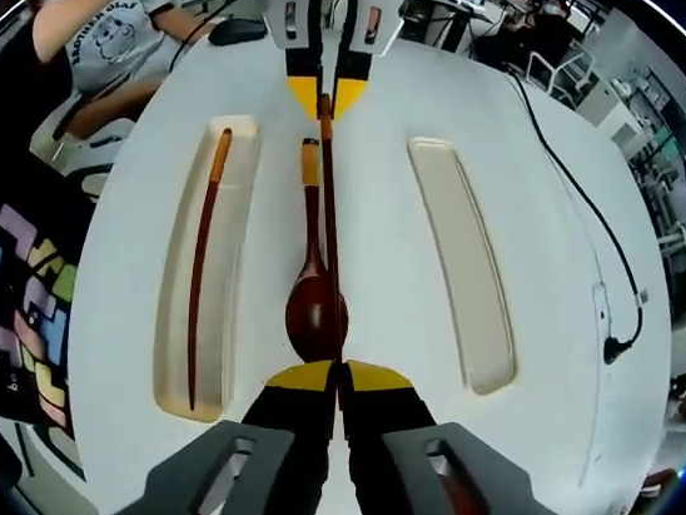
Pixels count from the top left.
Q: Is the spot at pixel (x=463, y=143) nearer than 20 inches to the camera or not?
Options: No | Yes
A: Yes
Q: Is the spot at pixel (x=143, y=133) nearer than 17 inches to the camera or not?
Options: No | Yes
A: Yes
Q: Is the spot at pixel (x=486, y=183) nearer than 20 inches to the camera or not?
Options: No | Yes
A: Yes
Q: Is the spot at pixel (x=152, y=139) nearer than 6 inches to the camera or not?
Options: No | Yes
A: No
Q: Is the spot at pixel (x=502, y=137) nearer than 21 inches to the camera or not?
Options: No | Yes
A: Yes
Q: Is the spot at pixel (x=451, y=44) nearer than 10 inches to the camera or not?
Options: No | Yes
A: No
Q: What's the z-distance of the spot at pixel (x=480, y=318) from the camera?
Options: 7.5 inches | 16.6 inches | 11.1 inches | 5.0 inches
A: 7.5 inches
